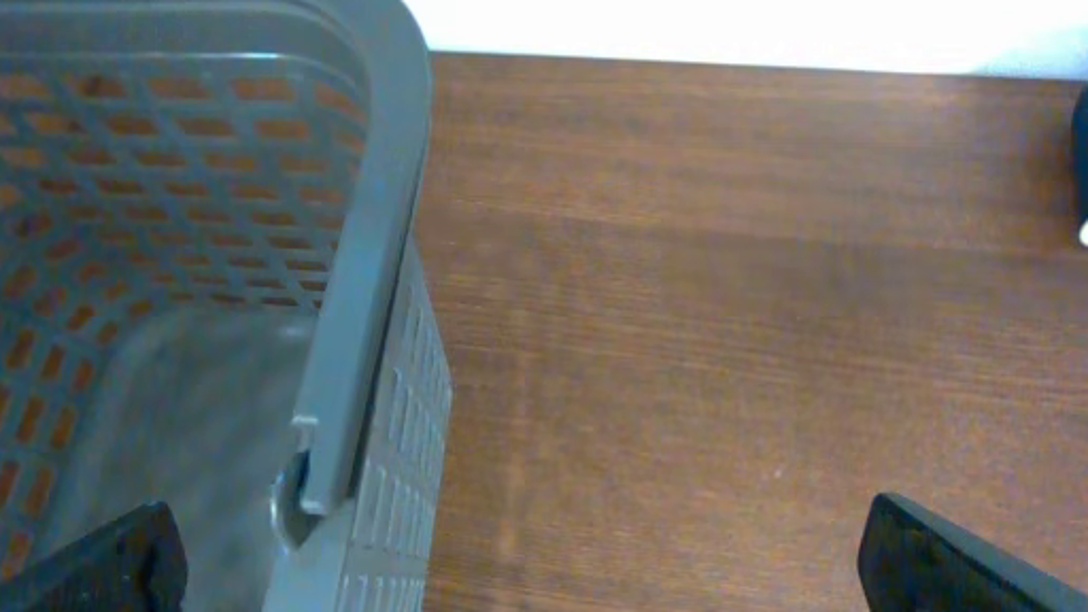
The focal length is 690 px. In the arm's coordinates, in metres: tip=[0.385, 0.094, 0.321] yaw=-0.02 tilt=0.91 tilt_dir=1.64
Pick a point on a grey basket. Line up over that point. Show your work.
Grey basket: at (139, 117)
Where the gripper would land: (590, 602)
Error right in the picture ≈ -0.204 m
Error up in the picture ≈ 0.205 m
Picture right, in the arm's axes = (cos(yaw), sin(yaw)) = (cos(-0.02), sin(-0.02)) = (1.000, -0.020)
Picture up, in the arm's axes = (-sin(yaw), cos(yaw)) = (0.020, 1.000)
Move = error right × picture right + error up × picture up = -0.204 × (1.000, -0.020) + 0.205 × (0.020, 1.000) = (-0.200, 0.209) m
Goal = tip + move = (0.385, 0.094) + (-0.200, 0.209) = (0.185, 0.303) m
Distance to move = √((-0.200)² + 0.209²) = 0.289 m
Lined up before the move (within 0.02 m)? 0.289 ≥ 0.02, so no
